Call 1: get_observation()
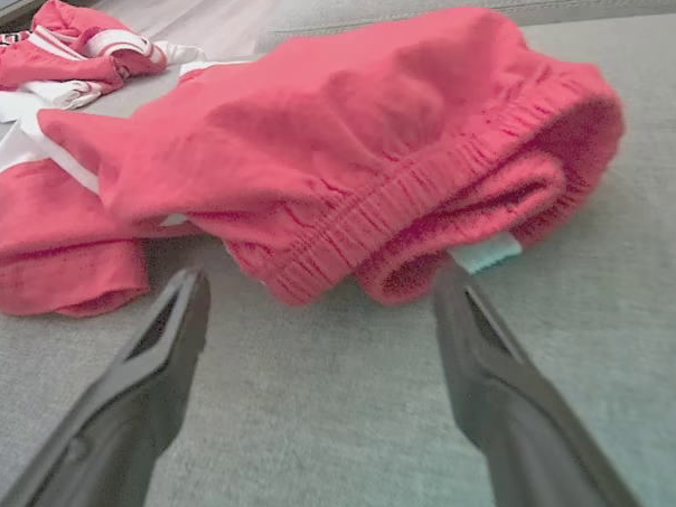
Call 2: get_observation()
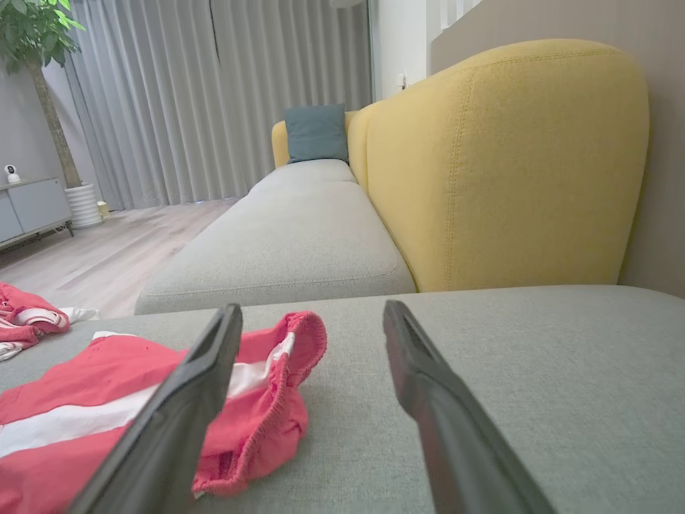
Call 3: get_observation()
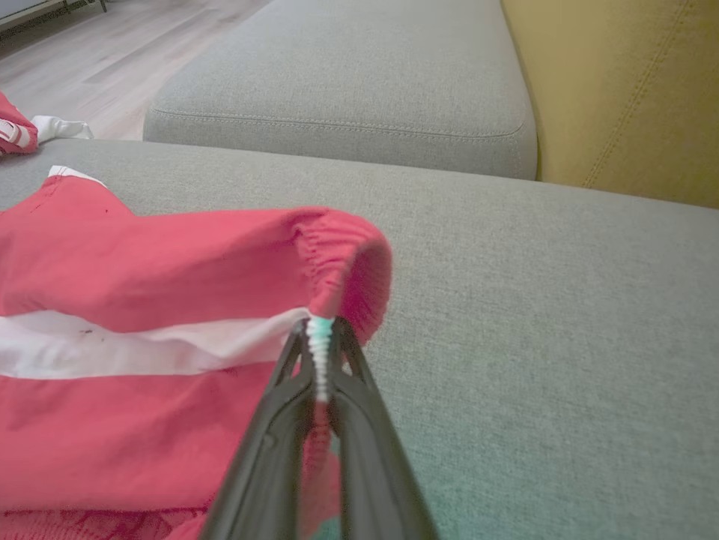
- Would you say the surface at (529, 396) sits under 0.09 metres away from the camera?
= no
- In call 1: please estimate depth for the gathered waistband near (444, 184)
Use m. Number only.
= 0.159
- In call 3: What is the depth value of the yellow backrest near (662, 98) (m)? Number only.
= 0.364
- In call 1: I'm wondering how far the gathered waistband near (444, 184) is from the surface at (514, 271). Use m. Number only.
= 0.044
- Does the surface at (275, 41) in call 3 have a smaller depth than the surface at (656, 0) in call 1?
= no
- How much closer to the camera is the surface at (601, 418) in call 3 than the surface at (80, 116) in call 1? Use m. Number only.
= 0.052
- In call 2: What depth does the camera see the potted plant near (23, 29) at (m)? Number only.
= 2.461
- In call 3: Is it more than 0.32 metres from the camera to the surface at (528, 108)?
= yes
